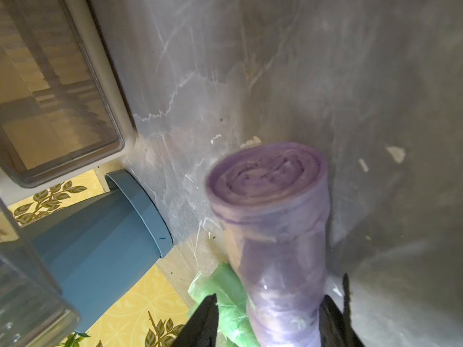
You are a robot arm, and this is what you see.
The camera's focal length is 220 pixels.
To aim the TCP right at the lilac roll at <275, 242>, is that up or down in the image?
It has to go up to point at the lilac roll at <275, 242>.

